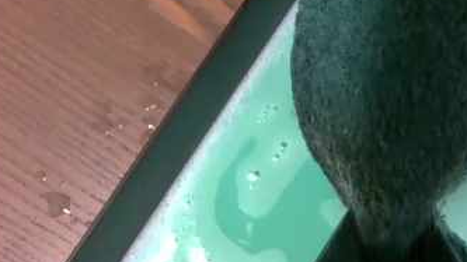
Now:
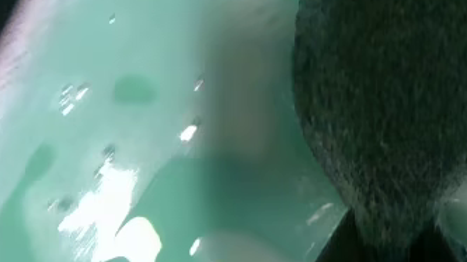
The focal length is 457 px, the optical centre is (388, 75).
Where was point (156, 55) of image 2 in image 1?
hidden
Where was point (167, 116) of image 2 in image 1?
hidden
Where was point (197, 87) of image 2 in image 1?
hidden
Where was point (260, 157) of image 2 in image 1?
hidden
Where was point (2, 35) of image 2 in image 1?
[240, 77]
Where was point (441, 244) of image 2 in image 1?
on the gripper
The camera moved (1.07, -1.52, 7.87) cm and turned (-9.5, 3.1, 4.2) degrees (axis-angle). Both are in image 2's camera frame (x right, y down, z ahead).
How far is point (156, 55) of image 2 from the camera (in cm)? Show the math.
Same point in image 1: hidden, so can't triangulate
Estimated depth ≈ 9.7 cm
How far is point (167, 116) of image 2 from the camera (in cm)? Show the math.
Same point in image 1: hidden, so can't triangulate
Estimated depth ≈ 9.9 cm
